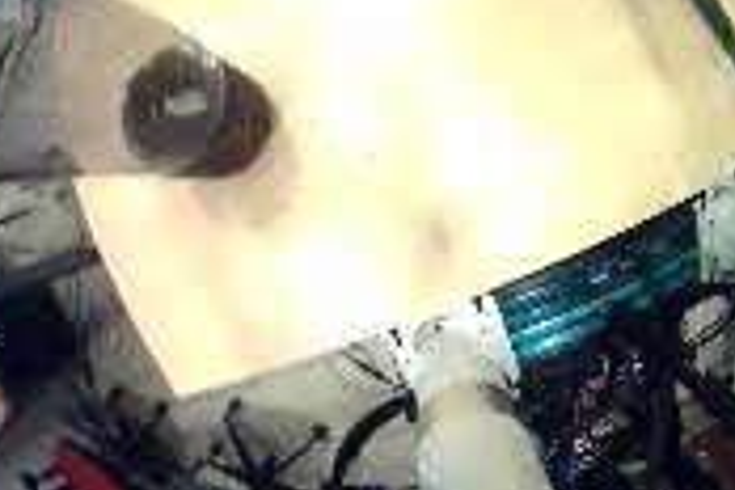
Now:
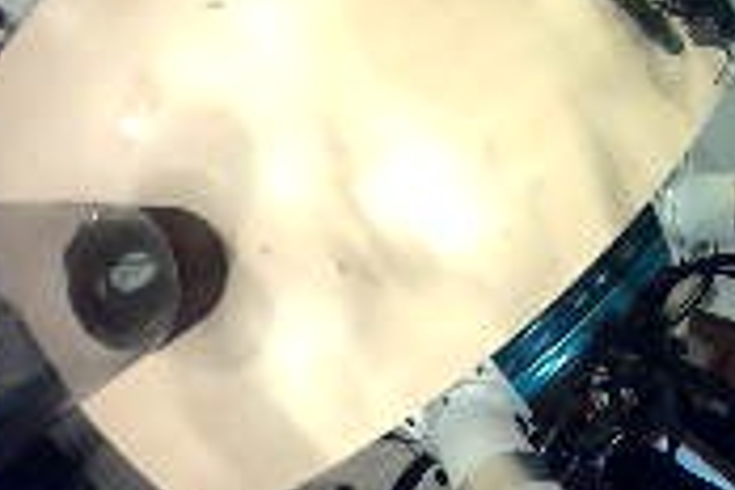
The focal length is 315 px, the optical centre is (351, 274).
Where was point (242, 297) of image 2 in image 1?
[275, 164]
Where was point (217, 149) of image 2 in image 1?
[290, 33]
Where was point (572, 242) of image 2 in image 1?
[605, 207]
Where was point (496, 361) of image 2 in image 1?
[497, 301]
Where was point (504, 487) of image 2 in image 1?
[468, 411]
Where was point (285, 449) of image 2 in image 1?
[271, 326]
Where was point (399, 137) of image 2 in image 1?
[455, 56]
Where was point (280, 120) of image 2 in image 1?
[352, 19]
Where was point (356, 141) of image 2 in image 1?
[416, 50]
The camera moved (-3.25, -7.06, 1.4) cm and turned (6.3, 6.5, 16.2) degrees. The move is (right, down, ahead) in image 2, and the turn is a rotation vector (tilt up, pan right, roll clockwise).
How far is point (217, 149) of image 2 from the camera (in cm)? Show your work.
Match in image 1: (290, 33)
Lens distortion: too large to triangulate
Estimated depth ≈ 27.1 cm
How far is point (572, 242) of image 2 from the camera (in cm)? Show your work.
Match in image 1: (605, 207)
Lens distortion: too large to triangulate
Estimated depth ≈ 29.4 cm
